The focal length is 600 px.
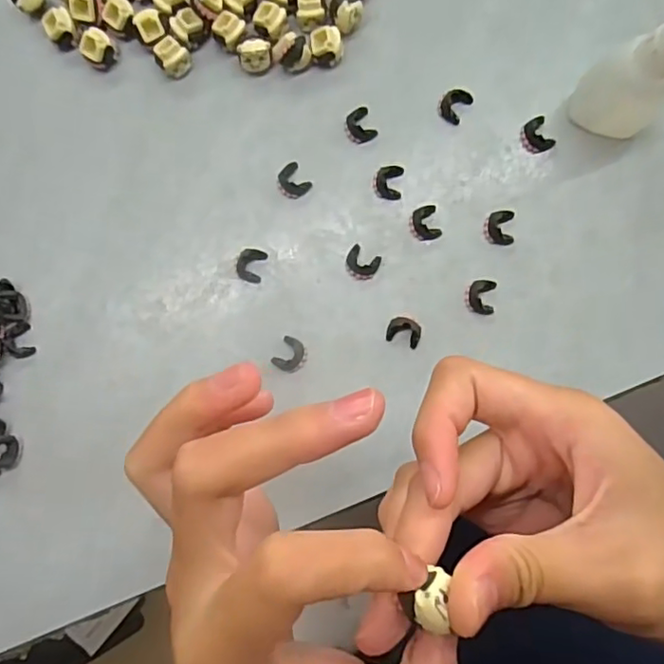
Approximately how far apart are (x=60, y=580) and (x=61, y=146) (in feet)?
0.69

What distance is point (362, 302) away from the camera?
11.30 inches

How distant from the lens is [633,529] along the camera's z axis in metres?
0.17

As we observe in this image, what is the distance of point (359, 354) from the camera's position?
285mm

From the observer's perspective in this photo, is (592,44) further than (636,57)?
Yes

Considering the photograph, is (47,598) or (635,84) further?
(47,598)

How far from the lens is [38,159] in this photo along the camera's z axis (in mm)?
303

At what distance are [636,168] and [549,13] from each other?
89mm

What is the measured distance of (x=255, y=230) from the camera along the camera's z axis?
0.29 meters

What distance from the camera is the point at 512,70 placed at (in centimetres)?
29.6

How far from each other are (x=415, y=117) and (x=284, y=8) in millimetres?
82

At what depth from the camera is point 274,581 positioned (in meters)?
0.13

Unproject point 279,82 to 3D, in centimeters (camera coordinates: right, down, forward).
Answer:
(-2.6, -12.4, 29.6)

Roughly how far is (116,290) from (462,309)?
0.17 m

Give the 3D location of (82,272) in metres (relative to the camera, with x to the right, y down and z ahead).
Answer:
(-0.123, -0.029, 0.295)

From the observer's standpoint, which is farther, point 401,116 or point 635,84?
point 401,116

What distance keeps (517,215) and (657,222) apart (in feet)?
0.22

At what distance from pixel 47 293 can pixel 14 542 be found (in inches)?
4.66

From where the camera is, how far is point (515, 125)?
0.956ft

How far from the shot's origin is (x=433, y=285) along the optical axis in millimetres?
287

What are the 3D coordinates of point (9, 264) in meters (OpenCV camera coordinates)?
(-0.159, -0.033, 0.295)
